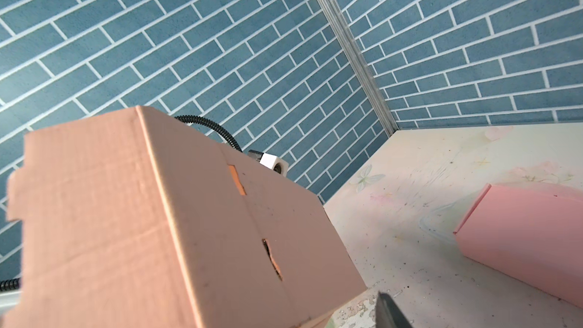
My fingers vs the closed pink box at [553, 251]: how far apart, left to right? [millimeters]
right: 263
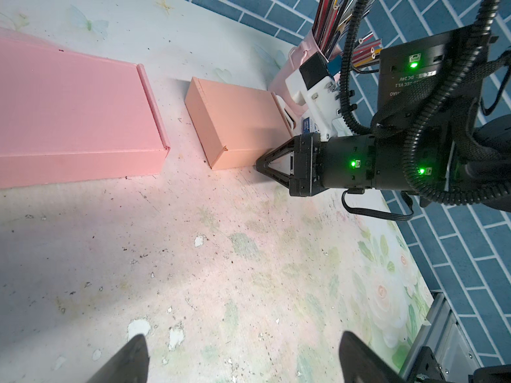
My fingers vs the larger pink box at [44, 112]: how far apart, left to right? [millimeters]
left: 157
